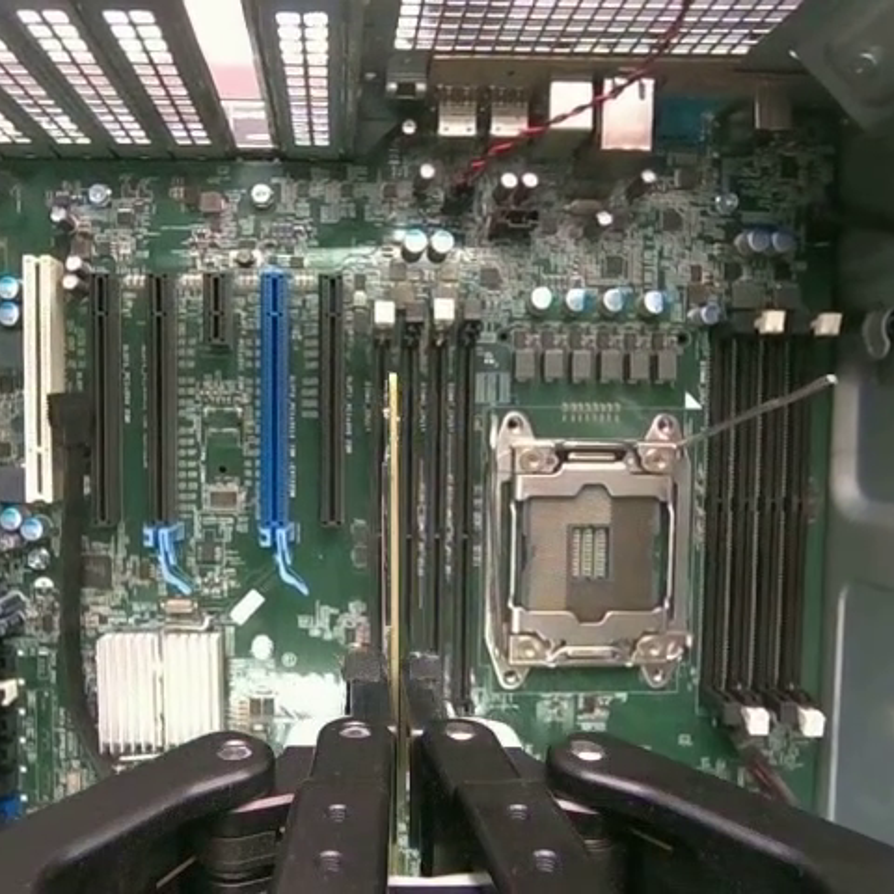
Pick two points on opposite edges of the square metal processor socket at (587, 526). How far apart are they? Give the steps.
Physical size ≈ 8.3 cm
Edges: (586, 664), (588, 441)
Size in the image = sqrt((588 - 586)^2 + (664 - 441)^2) = 223 px
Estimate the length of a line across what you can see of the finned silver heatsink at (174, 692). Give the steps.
Physical size ≈ 4.6 cm
Edges: (97, 692), (224, 692)
Size in the image = 224 - 97 = 127 px
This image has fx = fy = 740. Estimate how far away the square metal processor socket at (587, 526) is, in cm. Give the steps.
Depth = focal length * physical size / size in the image = 740 * 8.3 / 223 = 27.5 cm
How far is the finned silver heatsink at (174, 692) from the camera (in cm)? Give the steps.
Depth = focal length * physical size / size in the image = 740 * 4.6 / 127 = 26.8 cm
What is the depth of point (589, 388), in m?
0.270
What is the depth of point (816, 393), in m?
0.268
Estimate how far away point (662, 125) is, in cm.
26.1
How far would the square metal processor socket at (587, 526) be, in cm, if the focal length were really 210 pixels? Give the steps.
Depth = focal length * physical size / size in the image = 210 * 8.3 / 223 = 7.8 cm
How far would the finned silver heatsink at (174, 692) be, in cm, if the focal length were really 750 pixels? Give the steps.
Depth = focal length * physical size / size in the image = 750 * 4.6 / 127 = 27.2 cm
